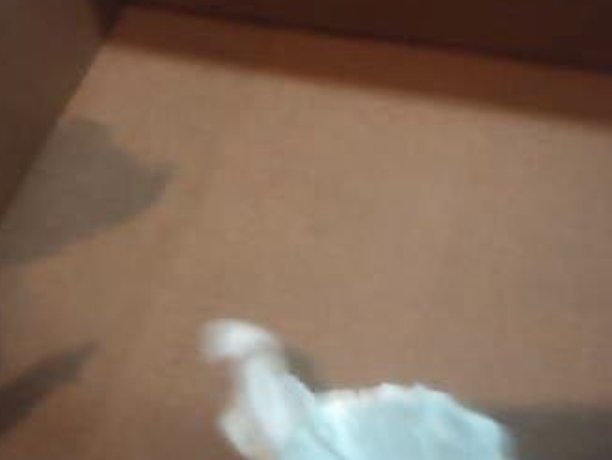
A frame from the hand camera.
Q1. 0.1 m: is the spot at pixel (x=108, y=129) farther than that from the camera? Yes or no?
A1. yes

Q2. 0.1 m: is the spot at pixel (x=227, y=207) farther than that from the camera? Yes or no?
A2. yes

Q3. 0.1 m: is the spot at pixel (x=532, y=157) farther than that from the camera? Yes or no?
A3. yes

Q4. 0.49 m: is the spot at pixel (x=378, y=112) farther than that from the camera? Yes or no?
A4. no

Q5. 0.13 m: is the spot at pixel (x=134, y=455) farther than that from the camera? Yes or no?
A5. yes

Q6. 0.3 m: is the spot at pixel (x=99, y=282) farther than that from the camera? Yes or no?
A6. no

